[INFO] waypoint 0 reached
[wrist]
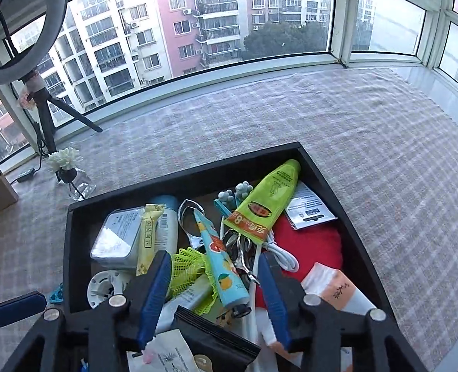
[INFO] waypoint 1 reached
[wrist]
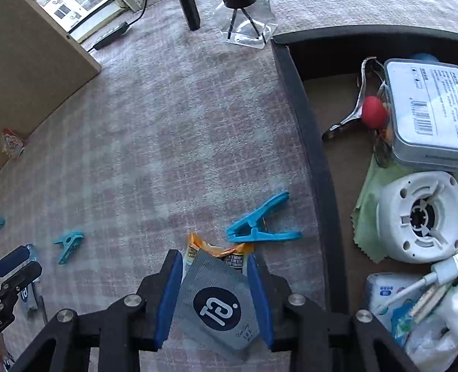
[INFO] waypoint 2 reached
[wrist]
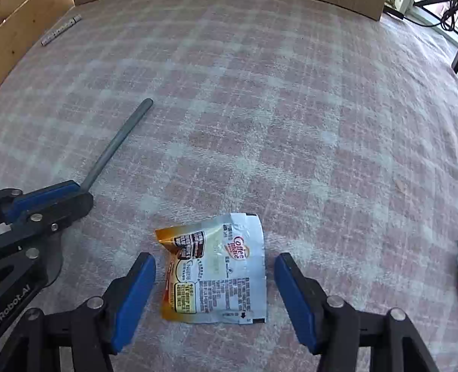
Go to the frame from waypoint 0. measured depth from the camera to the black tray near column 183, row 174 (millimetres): 296
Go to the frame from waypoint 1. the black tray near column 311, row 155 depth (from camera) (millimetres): 117
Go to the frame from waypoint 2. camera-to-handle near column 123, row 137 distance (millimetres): 154
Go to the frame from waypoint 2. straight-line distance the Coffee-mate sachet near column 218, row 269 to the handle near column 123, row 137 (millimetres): 113
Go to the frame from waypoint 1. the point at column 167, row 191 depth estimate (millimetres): 188
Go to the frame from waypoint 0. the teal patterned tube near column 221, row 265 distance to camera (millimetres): 192
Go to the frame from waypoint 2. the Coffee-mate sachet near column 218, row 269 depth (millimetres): 117
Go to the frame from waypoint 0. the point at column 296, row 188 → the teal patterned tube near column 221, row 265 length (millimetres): 156
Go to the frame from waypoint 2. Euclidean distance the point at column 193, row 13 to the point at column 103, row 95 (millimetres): 145
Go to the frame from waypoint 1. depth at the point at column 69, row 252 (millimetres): 205
